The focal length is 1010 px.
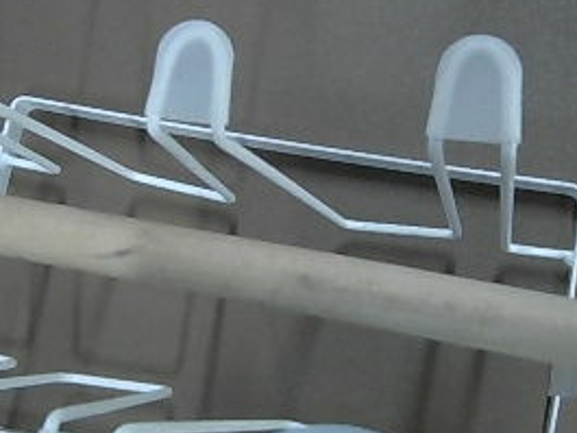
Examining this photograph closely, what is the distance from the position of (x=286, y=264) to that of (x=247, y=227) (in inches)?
7.23

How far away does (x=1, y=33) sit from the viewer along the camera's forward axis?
42.7 centimetres

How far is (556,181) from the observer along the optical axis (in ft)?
1.233

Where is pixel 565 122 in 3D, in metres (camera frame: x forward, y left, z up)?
(0.382, -0.105, 0.036)

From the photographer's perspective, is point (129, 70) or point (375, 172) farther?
point (129, 70)

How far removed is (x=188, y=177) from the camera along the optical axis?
402 millimetres

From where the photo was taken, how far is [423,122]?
1.281 ft

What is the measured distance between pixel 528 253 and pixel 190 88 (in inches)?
7.00

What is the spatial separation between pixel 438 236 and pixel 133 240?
18.4 cm

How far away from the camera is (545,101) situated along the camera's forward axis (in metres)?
0.385

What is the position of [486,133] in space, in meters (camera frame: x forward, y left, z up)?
(0.230, -0.045, 0.019)

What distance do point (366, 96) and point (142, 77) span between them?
93 mm

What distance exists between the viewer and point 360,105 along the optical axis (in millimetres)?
396

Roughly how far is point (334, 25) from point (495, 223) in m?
0.102

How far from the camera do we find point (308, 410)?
0.377 meters

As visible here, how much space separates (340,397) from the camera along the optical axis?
0.376 m

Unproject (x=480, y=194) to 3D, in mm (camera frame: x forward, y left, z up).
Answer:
(382, -73, 8)

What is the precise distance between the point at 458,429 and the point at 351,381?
0.138 feet

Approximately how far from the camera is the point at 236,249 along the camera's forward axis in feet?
0.706

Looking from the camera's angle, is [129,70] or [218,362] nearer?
[218,362]

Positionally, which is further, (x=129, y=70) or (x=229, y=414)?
(x=129, y=70)
